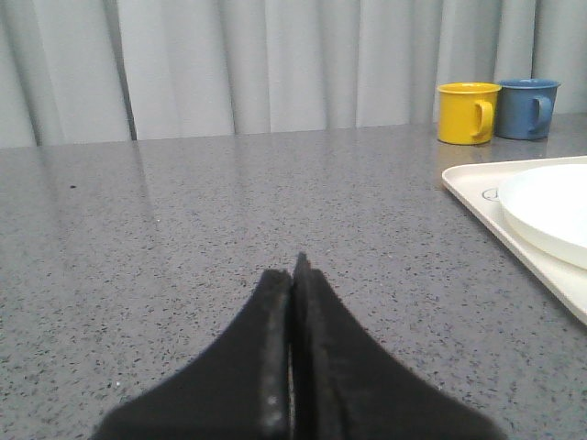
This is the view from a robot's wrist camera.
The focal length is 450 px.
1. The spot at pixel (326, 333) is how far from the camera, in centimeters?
8.5 cm
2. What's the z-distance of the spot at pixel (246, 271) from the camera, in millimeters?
317 mm
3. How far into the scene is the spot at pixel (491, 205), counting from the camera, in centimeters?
39.9 cm
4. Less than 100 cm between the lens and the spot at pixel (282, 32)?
yes
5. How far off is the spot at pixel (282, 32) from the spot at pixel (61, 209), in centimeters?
39.2 cm
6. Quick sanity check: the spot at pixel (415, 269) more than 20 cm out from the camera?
yes
